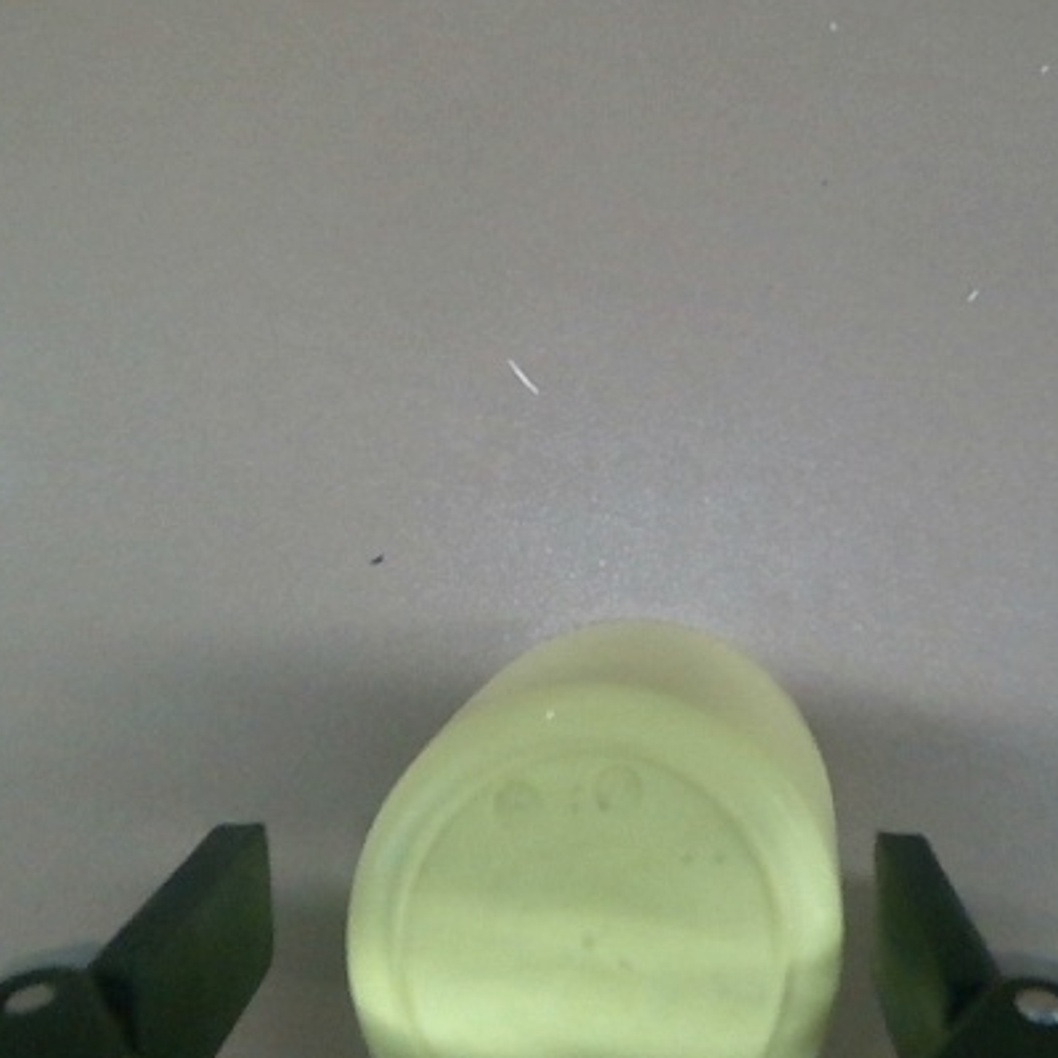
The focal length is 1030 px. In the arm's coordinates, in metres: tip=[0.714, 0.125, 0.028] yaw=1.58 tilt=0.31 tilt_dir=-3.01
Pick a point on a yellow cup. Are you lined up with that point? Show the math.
Yellow cup: at (597, 918)
Where the gripper would land: (580, 860)
Gap right in the image ≈ 0.007 m
Gap up in the image ≈ 0.002 m
Image right, in the arm's axes = (cos(yaw), sin(yaw)) = (cos(1.58), sin(1.58)) = (-0.009, 1.000)
Image up, in the arm's axes = (-sin(yaw), cos(yaw)) = (-1.000, -0.009)
Move = gap right × image right + gap up × image up = 0.007 × (-0.009, 1.000) + 0.002 × (-1.000, -0.009) = (-0.002, 0.007) m
Goal = tip + move = (0.714, 0.125) + (-0.002, 0.007) = (0.712, 0.132) m
Length of the move = √((-0.002)² + 0.007²) = 0.007 m
Lined up (within 0.02 m)? 0.007 < 0.02, so yes
